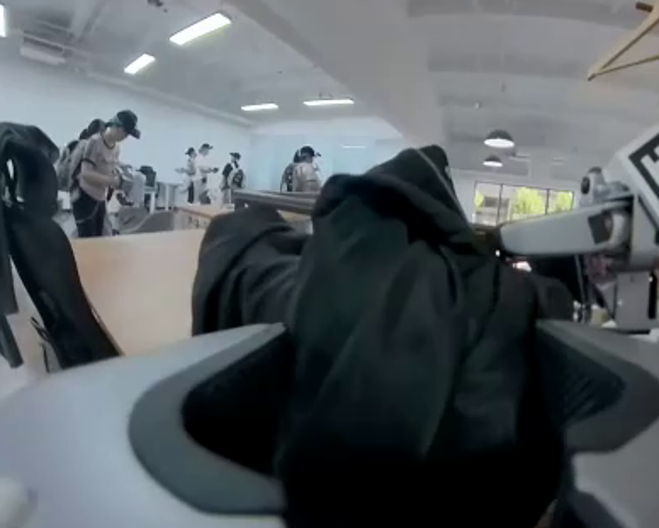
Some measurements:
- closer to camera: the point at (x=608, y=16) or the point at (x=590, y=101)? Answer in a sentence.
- It looks like the point at (x=608, y=16) is nearer.
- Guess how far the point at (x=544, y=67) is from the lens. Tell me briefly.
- Somewhere near 7.8 feet.
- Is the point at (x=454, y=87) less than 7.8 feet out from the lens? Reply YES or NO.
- NO
